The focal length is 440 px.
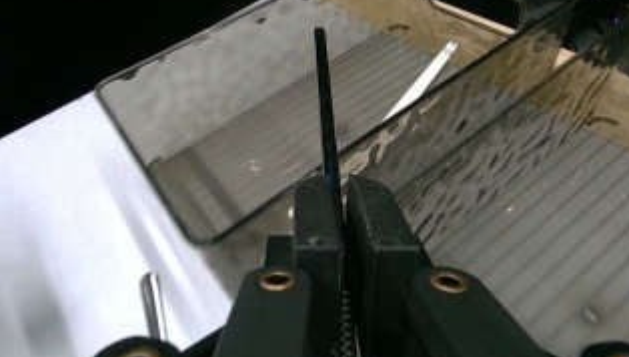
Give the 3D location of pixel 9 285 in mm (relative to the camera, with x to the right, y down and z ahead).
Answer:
(-199, 70, 273)

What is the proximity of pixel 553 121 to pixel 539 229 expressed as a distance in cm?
6.2

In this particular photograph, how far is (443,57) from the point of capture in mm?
348

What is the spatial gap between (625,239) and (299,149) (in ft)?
0.646

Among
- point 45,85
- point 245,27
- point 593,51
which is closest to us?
point 593,51

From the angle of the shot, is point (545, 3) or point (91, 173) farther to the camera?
point (91, 173)

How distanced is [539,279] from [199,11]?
50.7 centimetres

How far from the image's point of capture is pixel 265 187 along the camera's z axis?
29.3cm

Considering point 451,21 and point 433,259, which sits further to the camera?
point 451,21

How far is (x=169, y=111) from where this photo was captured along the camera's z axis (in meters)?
0.306

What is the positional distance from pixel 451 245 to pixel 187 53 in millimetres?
208

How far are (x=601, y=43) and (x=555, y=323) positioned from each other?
14.4 centimetres

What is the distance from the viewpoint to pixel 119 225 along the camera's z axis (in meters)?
0.291

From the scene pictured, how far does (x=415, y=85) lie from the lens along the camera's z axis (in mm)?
333

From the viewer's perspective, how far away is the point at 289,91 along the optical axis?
0.354 m

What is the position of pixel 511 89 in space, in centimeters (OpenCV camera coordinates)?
(12.0, -5.4, 27.0)

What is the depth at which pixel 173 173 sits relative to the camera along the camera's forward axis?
0.315 m

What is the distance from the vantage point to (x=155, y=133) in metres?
0.307

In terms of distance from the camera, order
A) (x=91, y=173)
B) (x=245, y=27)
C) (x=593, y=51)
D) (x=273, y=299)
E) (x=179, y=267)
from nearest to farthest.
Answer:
(x=273, y=299) < (x=593, y=51) < (x=179, y=267) < (x=245, y=27) < (x=91, y=173)

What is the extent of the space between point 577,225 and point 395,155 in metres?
0.109

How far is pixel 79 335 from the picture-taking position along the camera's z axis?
0.798 feet

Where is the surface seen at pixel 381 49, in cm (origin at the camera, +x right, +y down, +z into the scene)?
(5.6, -11.0, 37.3)

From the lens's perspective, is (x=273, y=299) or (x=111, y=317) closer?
(x=273, y=299)
